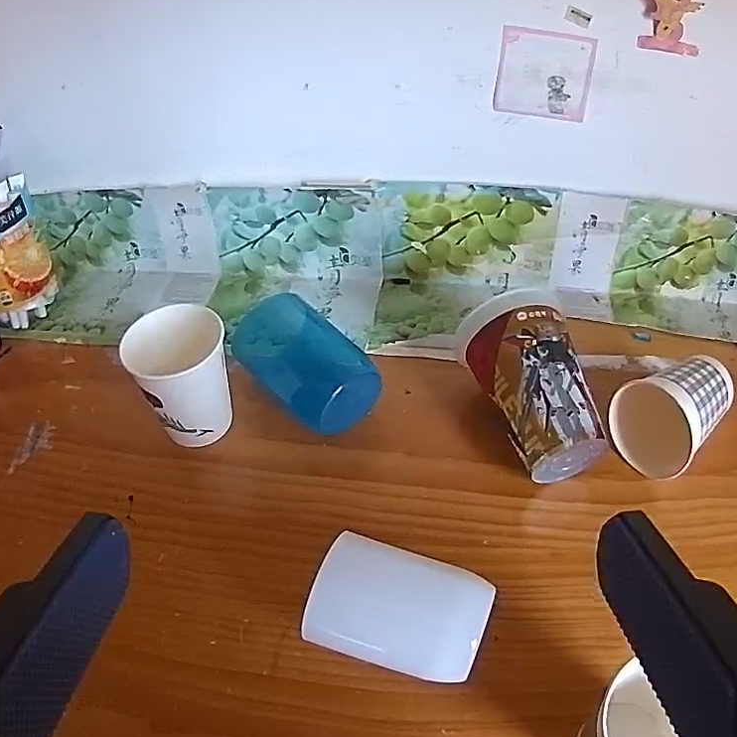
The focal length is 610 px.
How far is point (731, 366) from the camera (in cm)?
46.1
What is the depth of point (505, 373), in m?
0.391
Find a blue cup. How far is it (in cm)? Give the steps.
Pixel: (297, 355)
Opposite edges: (250, 309), (362, 416)
Size in pixels = sqrt((362 - 250)^2 + (416 - 309)^2) = 155 px
Actual size ≈ 11.3 cm
Distance from the camera = focal length * actual size / size in pixels = 610 * 11.3 / 155 = 44.5 cm
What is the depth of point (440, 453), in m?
0.418
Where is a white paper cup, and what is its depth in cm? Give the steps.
Pixel: (170, 351)
Opposite edges: (167, 306), (181, 445)
Size in pixels = sqrt((181 - 167)^2 + (445 - 306)^2) = 140 px
Actual size ≈ 10.0 cm
Distance from the camera = focal length * actual size / size in pixels = 610 * 10.0 / 140 = 43.6 cm
